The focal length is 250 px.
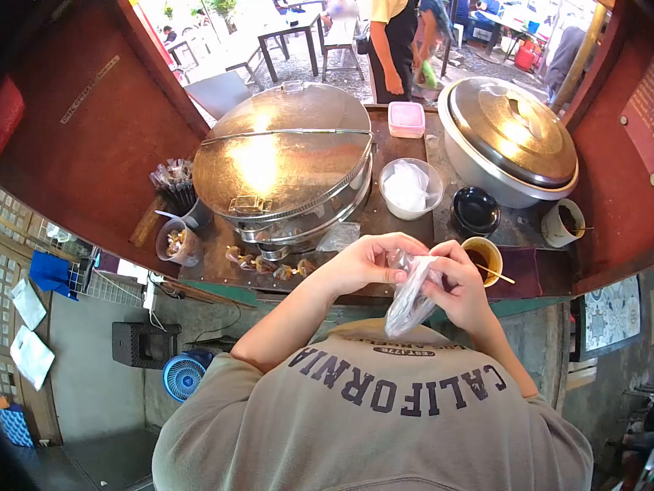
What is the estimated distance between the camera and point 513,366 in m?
0.259

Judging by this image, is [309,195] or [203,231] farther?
[203,231]

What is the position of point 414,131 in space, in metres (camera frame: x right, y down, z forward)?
(0.248, -0.337, 0.650)

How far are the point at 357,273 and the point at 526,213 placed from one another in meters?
0.559

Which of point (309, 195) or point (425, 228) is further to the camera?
point (425, 228)

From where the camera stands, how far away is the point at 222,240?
0.645 m

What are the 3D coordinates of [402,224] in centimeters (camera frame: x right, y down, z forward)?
(18.0, -5.1, 58.7)

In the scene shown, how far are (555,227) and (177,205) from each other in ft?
3.222

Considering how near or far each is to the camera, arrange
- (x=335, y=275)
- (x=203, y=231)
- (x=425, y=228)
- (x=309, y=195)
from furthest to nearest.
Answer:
(x=203, y=231), (x=425, y=228), (x=309, y=195), (x=335, y=275)

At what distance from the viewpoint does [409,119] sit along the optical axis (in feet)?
2.101

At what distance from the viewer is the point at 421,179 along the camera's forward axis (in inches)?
20.63

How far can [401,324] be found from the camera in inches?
11.19

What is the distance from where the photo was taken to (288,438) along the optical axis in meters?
0.151

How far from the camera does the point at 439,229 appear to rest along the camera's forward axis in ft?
1.848

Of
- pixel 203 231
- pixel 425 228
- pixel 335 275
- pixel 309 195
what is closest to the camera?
pixel 335 275

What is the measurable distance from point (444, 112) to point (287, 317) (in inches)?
21.71

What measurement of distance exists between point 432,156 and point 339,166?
0.347 m

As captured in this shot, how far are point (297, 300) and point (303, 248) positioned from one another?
0.849ft

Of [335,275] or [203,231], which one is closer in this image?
[335,275]

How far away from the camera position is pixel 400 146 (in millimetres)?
678

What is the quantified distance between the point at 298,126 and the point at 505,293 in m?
0.596

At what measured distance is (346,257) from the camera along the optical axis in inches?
12.85

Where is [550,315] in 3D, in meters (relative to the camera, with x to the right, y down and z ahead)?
(0.907, 0.276, 0.693)
